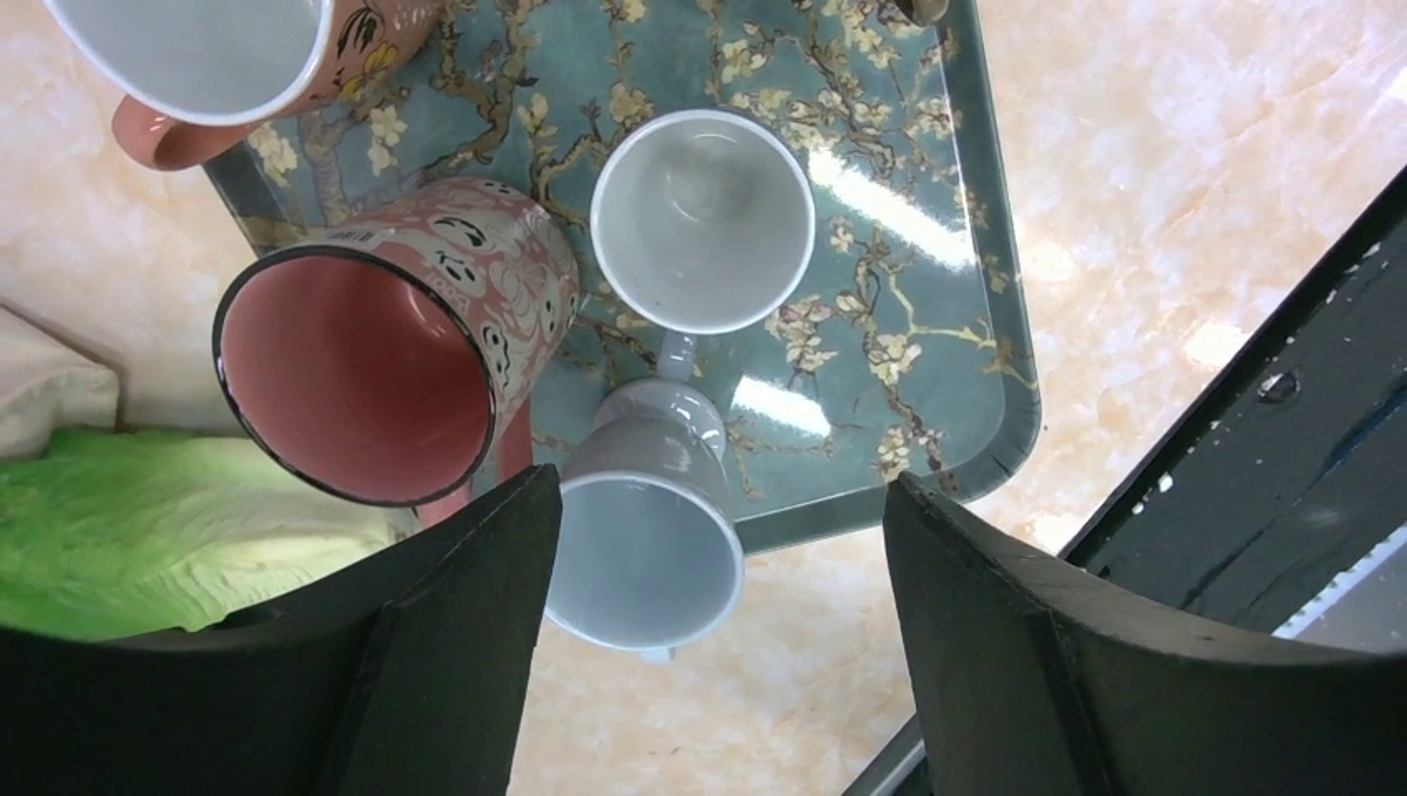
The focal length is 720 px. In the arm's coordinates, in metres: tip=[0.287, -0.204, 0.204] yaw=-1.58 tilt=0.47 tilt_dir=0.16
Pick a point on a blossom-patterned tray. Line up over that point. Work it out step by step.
Blossom-patterned tray: at (876, 385)
Going straight down, the gripper lands at: (750, 277)
Offset right in the picture ≈ 0.060 m
Offset up in the picture ≈ -0.050 m
Picture right, in the arm's axes = (cos(yaw), sin(yaw)) = (cos(-1.58), sin(-1.58)) = (-0.009, -1.000)
Picture up, in the arm's axes = (-sin(yaw), cos(yaw)) = (1.000, -0.009)
Move = offset right * picture right + offset up * picture up = 0.060 * (-0.009, -1.000) + (-0.050) * (1.000, -0.009) = (-0.051, -0.060) m
Goal = tip + move = (0.287, -0.204) + (-0.051, -0.060) = (0.236, -0.264) m
Length of the move = sqrt((-0.051)^2 + (-0.060)^2) = 0.079 m
Lined up to begin with (within 0.02 m)? 0.079 >= 0.02, so no
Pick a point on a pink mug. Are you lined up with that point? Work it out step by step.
Pink mug: at (394, 324)
Going straight down, the gripper lands at: (750, 277)
Offset right in the picture ≈ -0.144 m
Offset up in the picture ≈ -0.012 m
Picture right, in the arm's axes = (cos(yaw), sin(yaw)) = (cos(-1.58), sin(-1.58)) = (-0.009, -1.000)
Picture up, in the arm's axes = (-sin(yaw), cos(yaw)) = (1.000, -0.009)
Move = offset right * picture right + offset up * picture up = -0.144 * (-0.009, -1.000) + (-0.012) * (1.000, -0.009) = (-0.011, 0.144) m
Goal = tip + move = (0.287, -0.204) + (-0.011, 0.144) = (0.276, -0.060) m
Length of the move = sqrt((-0.011)^2 + 0.144^2) = 0.144 m
Lined up (within 0.02 m)? 0.144 >= 0.02, so no
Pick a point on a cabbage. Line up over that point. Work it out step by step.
Cabbage: at (163, 529)
Going straight down, the gripper lands at: (750, 277)
Offset right in the picture ≈ -0.241 m
Offset up in the picture ≈ -0.094 m
Picture right, in the arm's axes = (cos(yaw), sin(yaw)) = (cos(-1.58), sin(-1.58)) = (-0.009, -1.000)
Picture up, in the arm's axes = (-sin(yaw), cos(yaw)) = (1.000, -0.009)
Move = offset right * picture right + offset up * picture up = -0.241 * (-0.009, -1.000) + (-0.094) * (1.000, -0.009) = (-0.092, 0.242) m
Goal = tip + move = (0.287, -0.204) + (-0.092, 0.242) = (0.195, 0.038) m
Length of the move = sqrt((-0.092)^2 + 0.242^2) = 0.259 m
Lined up to begin with (within 0.02 m)? 0.259 >= 0.02, so no
